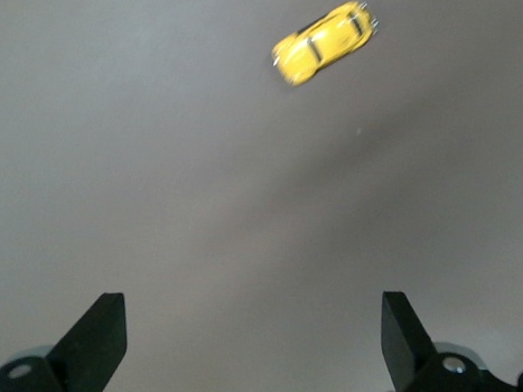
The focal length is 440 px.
For my lab report, what is the width of the yellow beetle car at (347, 27)? (in centimeters) 4.7 cm
how long the yellow beetle car at (347, 27) in real life
(in centimeters) 11.6 cm
